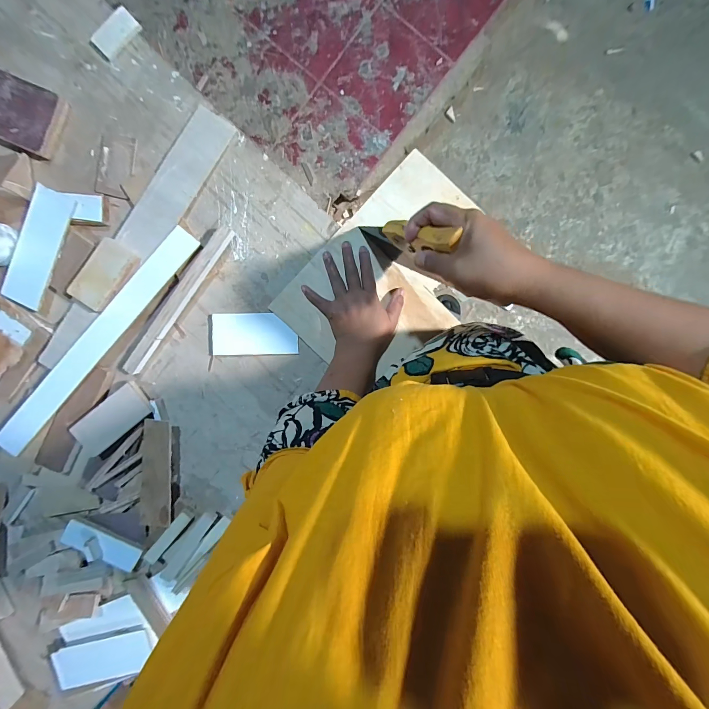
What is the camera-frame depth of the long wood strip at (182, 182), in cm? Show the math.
Opposite edges: (221, 116), (135, 254)
Real span across the line of sight ≈ 24.8 cm
Span in the image = √((221 - 135)² + (254 - 116)²) = 163 px
Focal length ≈ 330 px
Distance from the camera = focal length × real span / span in the image = 330 × 24.8 / 163 = 50.2 cm
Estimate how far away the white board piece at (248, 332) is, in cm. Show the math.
Opposite edges: (209, 336), (297, 335)
Real span across the line of sight ≈ 14.0 cm
Span in the image = √((297 - 209)² + (336 - 335)²) = 88 px
Distance from the camera = focal length × real span / span in the image = 330 × 14.0 / 88 = 52.5 cm
